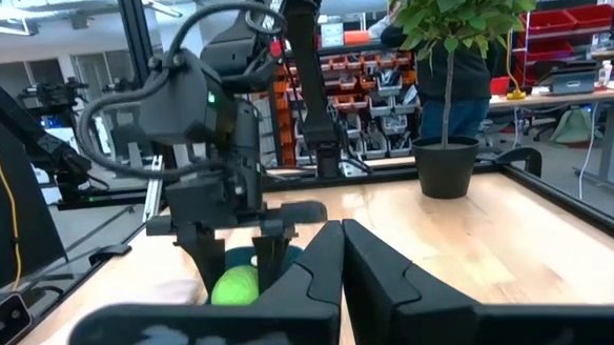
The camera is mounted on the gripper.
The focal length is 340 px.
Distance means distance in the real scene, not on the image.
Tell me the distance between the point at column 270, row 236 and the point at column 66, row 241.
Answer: 2.86m.
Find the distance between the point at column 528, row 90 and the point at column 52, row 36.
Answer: 5.27m.
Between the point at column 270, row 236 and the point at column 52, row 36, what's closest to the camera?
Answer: The point at column 270, row 236.
